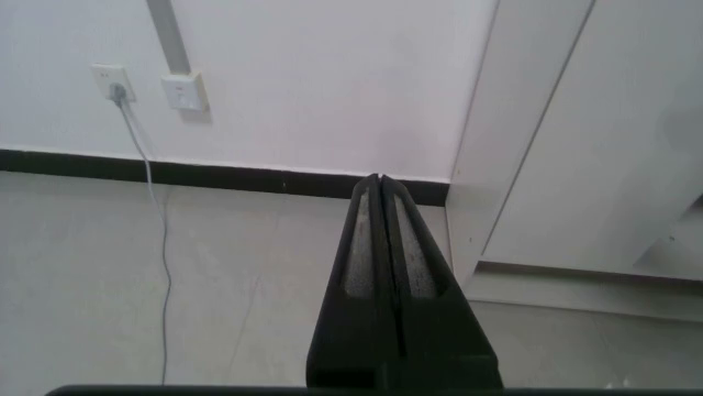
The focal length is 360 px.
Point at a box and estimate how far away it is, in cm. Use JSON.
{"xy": [185, 90], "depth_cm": 63.1}
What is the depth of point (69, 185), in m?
0.793
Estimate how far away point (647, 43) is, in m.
0.331
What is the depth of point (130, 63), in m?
0.630
